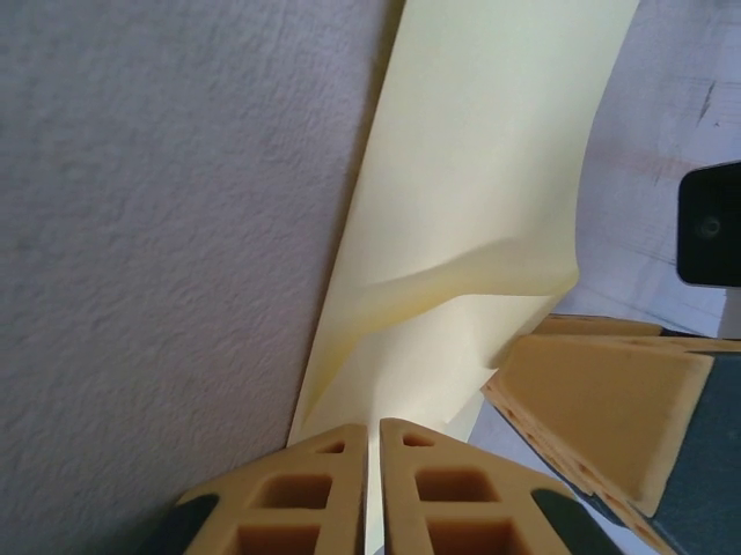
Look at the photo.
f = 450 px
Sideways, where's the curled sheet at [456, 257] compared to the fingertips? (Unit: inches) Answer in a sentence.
The lateral move that lines the hand up with the curled sheet at [456, 257] is 0.7 in to the right.
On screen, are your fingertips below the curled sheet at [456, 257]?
Yes.
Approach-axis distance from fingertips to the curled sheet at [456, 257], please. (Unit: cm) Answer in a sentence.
Along the tool axis, the curled sheet at [456, 257] sits beyond the tool tip by 2.2 cm.
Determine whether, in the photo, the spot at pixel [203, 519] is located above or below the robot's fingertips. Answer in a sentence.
In the photo, the spot at pixel [203, 519] is below the robot's fingertips.
